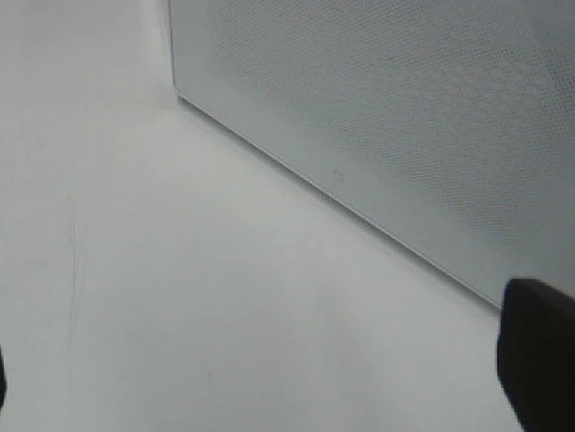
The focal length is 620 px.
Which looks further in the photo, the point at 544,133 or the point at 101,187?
the point at 101,187

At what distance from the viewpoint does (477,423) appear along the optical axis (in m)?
0.372

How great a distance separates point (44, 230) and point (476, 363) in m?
0.300

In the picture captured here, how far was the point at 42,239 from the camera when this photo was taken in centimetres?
42.6

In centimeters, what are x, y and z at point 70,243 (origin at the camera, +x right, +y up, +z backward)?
(-15.1, -1.9, -42.6)

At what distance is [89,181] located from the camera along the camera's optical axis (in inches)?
18.18

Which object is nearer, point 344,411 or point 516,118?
point 516,118

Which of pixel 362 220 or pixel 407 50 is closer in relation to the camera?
pixel 407 50

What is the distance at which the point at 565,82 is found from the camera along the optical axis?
0.288 meters

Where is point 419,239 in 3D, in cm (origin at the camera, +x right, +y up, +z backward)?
(8.9, -1.5, -42.4)

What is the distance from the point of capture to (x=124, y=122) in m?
0.503

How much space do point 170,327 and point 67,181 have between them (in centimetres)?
14.9

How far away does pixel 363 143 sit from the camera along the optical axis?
1.321 ft

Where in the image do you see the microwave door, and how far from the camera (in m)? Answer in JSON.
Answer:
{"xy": [419, 98], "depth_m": 0.349}

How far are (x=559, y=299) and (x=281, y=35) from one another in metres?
0.313

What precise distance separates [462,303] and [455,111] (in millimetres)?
143

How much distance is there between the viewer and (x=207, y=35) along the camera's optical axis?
44.3 cm

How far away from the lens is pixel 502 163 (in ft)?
1.114
